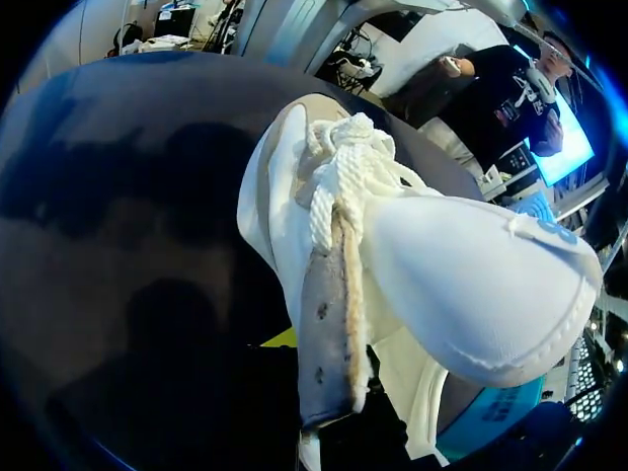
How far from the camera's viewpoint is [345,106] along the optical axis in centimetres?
33.8

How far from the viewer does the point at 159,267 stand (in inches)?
4.91

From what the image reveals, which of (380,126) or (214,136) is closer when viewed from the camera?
(214,136)

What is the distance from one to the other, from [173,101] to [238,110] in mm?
87

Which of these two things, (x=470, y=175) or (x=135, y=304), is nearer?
(x=135, y=304)

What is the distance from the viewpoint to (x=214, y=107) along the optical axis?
0.203 m

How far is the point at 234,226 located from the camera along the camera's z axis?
0.164 meters

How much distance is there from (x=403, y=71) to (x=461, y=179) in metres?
2.748

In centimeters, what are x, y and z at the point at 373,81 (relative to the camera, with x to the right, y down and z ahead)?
(56.1, -145.0, 157.7)

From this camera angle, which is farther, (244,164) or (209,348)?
(244,164)

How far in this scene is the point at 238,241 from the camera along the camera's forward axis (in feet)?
0.528

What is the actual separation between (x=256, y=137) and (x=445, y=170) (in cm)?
47.7

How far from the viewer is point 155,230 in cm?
13.2

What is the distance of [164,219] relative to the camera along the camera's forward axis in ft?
0.455

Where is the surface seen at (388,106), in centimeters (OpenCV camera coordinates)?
(107.3, -185.4, 254.7)

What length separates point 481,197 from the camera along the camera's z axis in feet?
2.013

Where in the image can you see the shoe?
(393, 257)

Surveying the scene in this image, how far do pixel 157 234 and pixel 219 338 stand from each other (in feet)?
0.298
